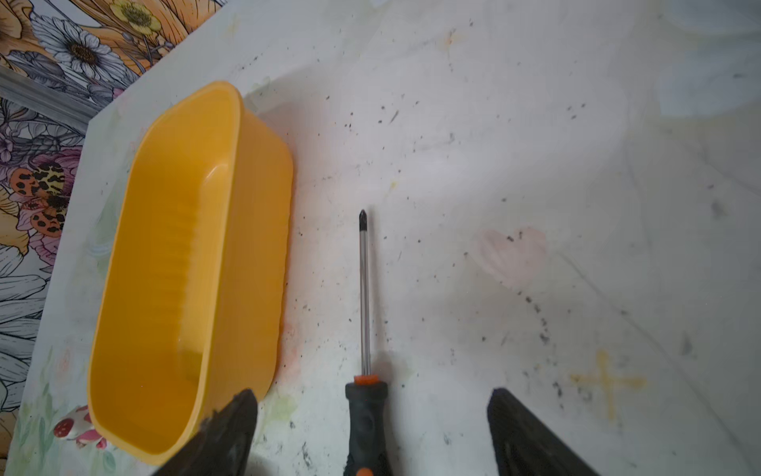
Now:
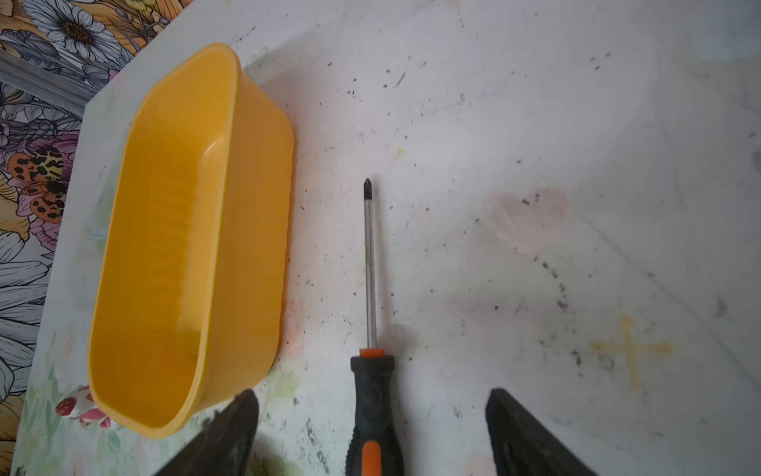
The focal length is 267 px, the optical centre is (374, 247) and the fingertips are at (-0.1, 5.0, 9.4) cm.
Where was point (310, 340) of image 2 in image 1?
[307, 364]
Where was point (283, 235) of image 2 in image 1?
[281, 260]
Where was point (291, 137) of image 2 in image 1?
[291, 165]
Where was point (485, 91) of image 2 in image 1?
[473, 132]
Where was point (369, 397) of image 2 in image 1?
[363, 424]
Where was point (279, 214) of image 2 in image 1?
[278, 241]
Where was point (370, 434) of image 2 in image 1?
[364, 462]
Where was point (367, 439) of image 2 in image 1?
[360, 467]
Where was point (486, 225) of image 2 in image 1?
[474, 258]
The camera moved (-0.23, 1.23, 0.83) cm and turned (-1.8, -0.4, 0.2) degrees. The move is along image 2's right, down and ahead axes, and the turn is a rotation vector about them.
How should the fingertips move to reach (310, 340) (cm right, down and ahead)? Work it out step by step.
Same point in image 1: (307, 364)
Lens distortion: small, but non-square pixels can throw off triangulation
Depth by eye ≈ 18.9 cm
Right of the camera ≈ -4.5 cm
Down from the camera ≈ 6.1 cm
From the fingertips = (right, down, depth) - fingertips = (-4.5, 6.1, 18.9) - (-0.1, 5.0, 9.4) = (-4.4, 1.1, 9.5) cm
Is that point where the fingertips would close? no
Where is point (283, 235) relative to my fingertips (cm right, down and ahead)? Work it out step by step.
Same point in image 1: (281, 260)
Lens distortion: small, but non-square pixels can throw off triangulation
Depth by eye ≈ 19.9 cm
Right of the camera = (x - centre x) · depth / focal length = (283 - 374) · 19.9 / 267 = -6.8 cm
Down from the camera = (y - centre y) · depth / focal length = (235 - 247) · 19.9 / 267 = -0.9 cm
From the fingertips = (right, down, depth) - fingertips = (-6.8, -0.9, 19.9) - (-0.1, 5.0, 9.4) = (-6.7, -5.9, 10.5) cm
Is that point where the fingertips would close? no
